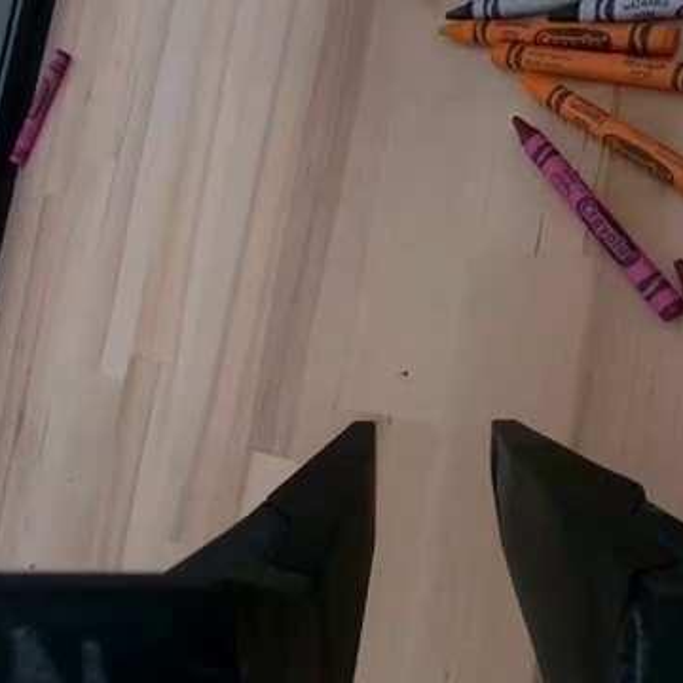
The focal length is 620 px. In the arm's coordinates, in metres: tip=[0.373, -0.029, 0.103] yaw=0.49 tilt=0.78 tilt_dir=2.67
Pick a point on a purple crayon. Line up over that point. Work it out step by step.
Purple crayon: at (644, 276)
Going straight down, the gripper lands at: (583, 480)
Gap right in the picture ≈ 0.026 m
Gap up in the picture ≈ 0.062 m
Picture right, in the arm's axes = (cos(yaw), sin(yaw)) = (cos(0.49), sin(0.49)) = (0.882, 0.471)
Picture up, in the arm's axes = (-sin(yaw), cos(yaw)) = (-0.471, 0.882)
Move = gap right × picture right + gap up × picture up = 0.026 × (0.882, 0.471) + 0.062 × (-0.471, 0.882) = (-0.006, 0.067) m
Goal = tip + move = (0.373, -0.029) + (-0.006, 0.067) = (0.367, 0.038) m
Length of the move = √((-0.006)² + 0.067²) = 0.067 m
Lined up before moving (within 0.02 m)? 0.067 ≥ 0.02, so no
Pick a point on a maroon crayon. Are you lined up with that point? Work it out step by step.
Maroon crayon: at (57, 67)
Going straight down, the gripper lands at: (583, 480)
Gap right in the picture ≈ -0.307 m
Gap up in the picture ≈ 0.272 m
Picture right, in the arm's axes = (cos(yaw), sin(yaw)) = (cos(0.49), sin(0.49)) = (0.882, 0.471)
Picture up, in the arm's axes = (-sin(yaw), cos(yaw)) = (-0.471, 0.882)
Move = gap right × picture right + gap up × picture up = -0.307 × (0.882, 0.471) + 0.272 × (-0.471, 0.882) = (-0.399, 0.095) m
Goal = tip + move = (0.373, -0.029) + (-0.399, 0.095) = (-0.026, 0.066) m
Length of the move = √((-0.399)² + 0.095²) = 0.410 m
Lined up (within 0.02 m)? 0.410 ≥ 0.02, so no
